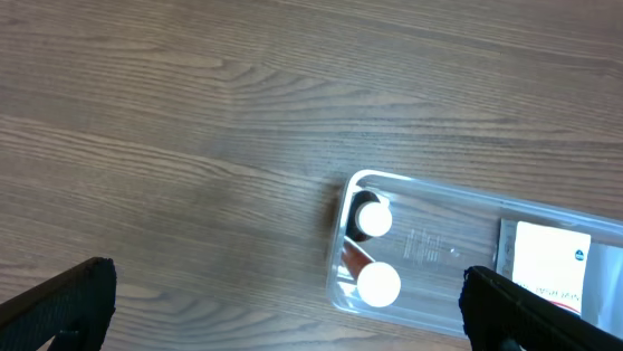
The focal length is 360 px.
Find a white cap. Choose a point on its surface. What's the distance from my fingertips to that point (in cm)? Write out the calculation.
Where the fingertips would meet: at (284, 279), depth ~ 9.5 cm
White cap: at (379, 278), depth ~ 28.7 cm
Ahead = object depth - fingertip depth = 28.7 - 9.5 = 19.2 cm
Right of the fingertips ~ 7.3 cm
Down from the fingertips ~ 6.8 cm
Distance = sqrt(ahead**2 + right**2 + down**2) = sqrt(19.2**2 + 7.3**2 + 6.8**2) = 21.6 cm
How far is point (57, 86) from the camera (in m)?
0.436
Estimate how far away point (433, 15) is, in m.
0.465
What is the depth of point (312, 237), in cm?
42.6
